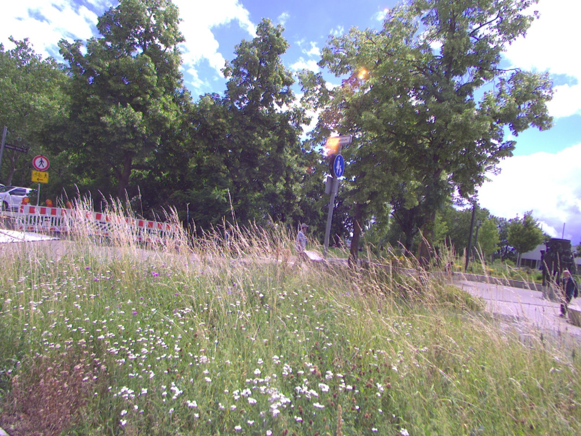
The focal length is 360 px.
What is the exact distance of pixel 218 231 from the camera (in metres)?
16.7

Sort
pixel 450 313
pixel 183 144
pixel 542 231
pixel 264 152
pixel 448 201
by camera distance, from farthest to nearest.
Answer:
pixel 542 231 > pixel 183 144 > pixel 264 152 > pixel 448 201 > pixel 450 313

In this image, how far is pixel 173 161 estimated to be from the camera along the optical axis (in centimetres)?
1704

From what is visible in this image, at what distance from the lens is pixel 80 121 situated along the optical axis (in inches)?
677

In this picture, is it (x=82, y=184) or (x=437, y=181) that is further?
(x=82, y=184)

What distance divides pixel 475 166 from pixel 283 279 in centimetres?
1052

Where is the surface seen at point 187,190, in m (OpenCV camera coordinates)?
(-5.26, -1.33, 18.06)

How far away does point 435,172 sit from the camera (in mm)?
12490

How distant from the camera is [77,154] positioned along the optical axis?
19795 mm

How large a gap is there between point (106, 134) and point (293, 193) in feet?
31.9

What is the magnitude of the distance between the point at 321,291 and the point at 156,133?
13378mm

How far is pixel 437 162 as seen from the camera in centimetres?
1252

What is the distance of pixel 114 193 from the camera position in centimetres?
1841

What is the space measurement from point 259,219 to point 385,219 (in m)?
7.85

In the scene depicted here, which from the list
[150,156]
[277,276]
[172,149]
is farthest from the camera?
[172,149]

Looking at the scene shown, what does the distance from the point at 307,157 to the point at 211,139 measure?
81.0 feet

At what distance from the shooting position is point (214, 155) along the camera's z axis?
1699 centimetres

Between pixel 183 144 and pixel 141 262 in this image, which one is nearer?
pixel 141 262

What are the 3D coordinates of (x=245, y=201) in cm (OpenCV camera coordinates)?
(-259, -88, 2046)

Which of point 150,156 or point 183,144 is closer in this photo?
point 150,156

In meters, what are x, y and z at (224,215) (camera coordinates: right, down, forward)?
(-3.21, -0.11, 17.35)

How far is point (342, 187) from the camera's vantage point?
49.1 m

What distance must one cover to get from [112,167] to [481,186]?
16789 mm
